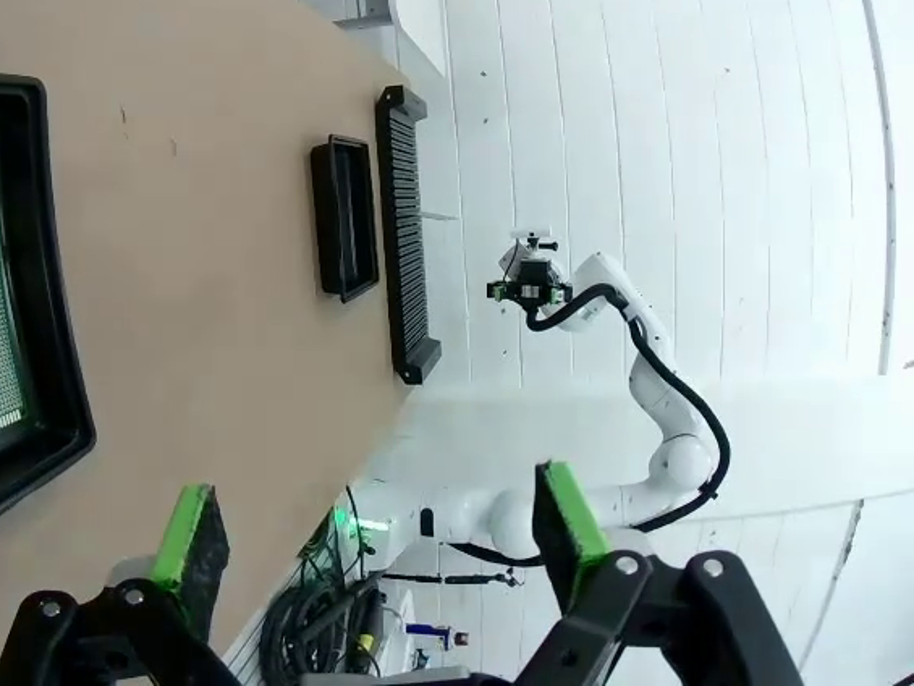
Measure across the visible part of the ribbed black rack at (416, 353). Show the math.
Real size ≈ 47.7 cm
Edges: (399, 86), (417, 384)
Size in pixels = √((417 − 399)² + (384 − 86)²) = 299 px
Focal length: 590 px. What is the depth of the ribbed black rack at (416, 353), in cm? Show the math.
Distance from the camera = focal length × real size / size in pixels = 590 × 47.7 / 299 = 94.1 cm
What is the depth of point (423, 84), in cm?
199.7
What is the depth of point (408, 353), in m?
0.940
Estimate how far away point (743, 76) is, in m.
1.722
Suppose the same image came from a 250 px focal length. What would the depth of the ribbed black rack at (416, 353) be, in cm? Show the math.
Distance from the camera = focal length × real size / size in pixels = 250 × 47.7 / 299 = 39.9 cm
